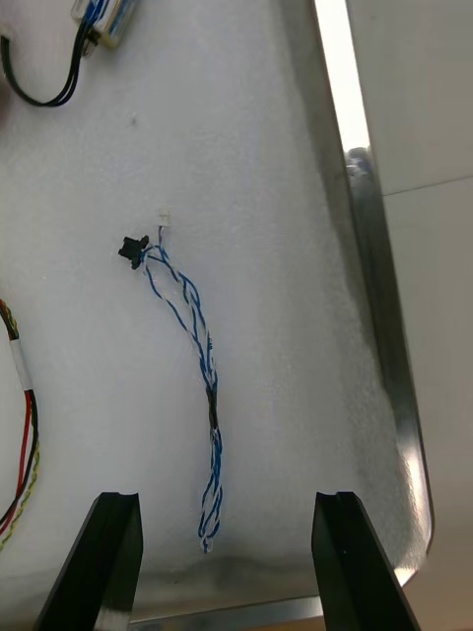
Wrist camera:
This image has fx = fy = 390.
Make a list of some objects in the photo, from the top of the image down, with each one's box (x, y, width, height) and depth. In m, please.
1. metal tray: [132, 0, 302, 631], 0.144 m
2. black cable with connector: [0, 20, 94, 87], 0.154 m
3. blue white twisted cable: [141, 227, 82, 326], 0.186 m

